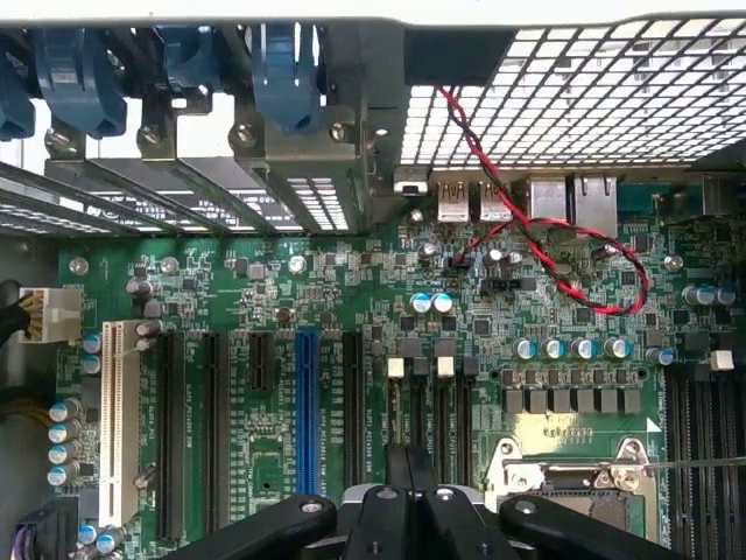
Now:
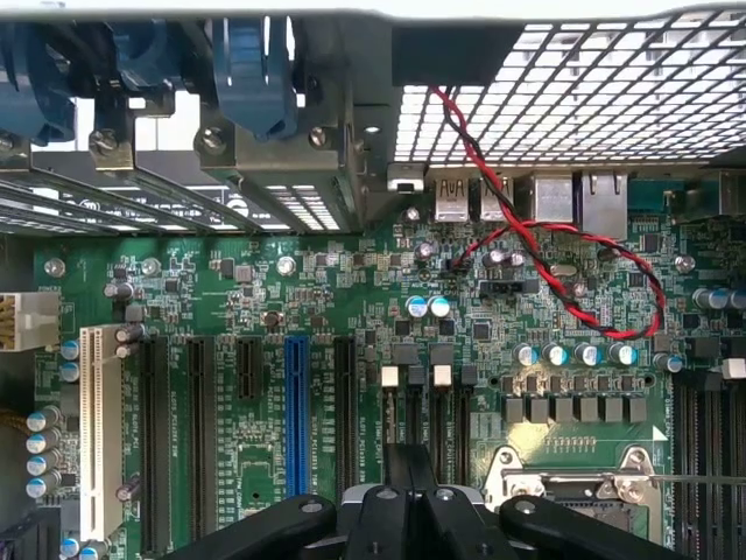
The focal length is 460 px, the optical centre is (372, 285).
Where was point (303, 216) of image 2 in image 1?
[317, 213]
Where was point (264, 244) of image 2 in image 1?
[276, 244]
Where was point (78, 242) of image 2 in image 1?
[101, 242]
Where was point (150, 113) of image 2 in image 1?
[190, 112]
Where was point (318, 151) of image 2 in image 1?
[338, 143]
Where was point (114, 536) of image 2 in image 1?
[130, 524]
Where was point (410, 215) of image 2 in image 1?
[415, 216]
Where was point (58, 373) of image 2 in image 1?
[80, 367]
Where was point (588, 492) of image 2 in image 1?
[585, 482]
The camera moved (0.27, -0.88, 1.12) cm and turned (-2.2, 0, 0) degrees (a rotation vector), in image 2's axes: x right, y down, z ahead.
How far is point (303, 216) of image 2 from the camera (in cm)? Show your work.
In image 1: (317, 213)
Lens distortion: small
Corrected for the turn = (317, 213) rotated by (2.2, 0, 0) degrees = (317, 195)
Parallax in y = 195 - 216 = -21 px
Pixels from centre = 195 - 285 = -90 px
Depth = (focal length · move down - pixels from centre · move ahead) / parallax = (460 · (-0.88) - (-90) · 1.12) / (-21) = (-404.8 - (-100.8)) / (-21) = -304 / (-21) = 14.5 cm
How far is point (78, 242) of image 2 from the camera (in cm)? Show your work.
In image 1: (101, 242)
Lens distortion: small
Corrected for the turn = (101, 242) rotated by (2.2, 0, 0) degrees = (100, 224)
Parallax in x = 100 - 78 = 22 px
Pixels from centre = 100 - 372 = -272 px
Depth = (focal length · move right - pixels from centre · move ahead) / parallax = (460 · 0.27 - (-272) · 1.12) / 22 = (124.2 - (-304.64)) / 22 = 428.84 / 22 = 19.5 cm
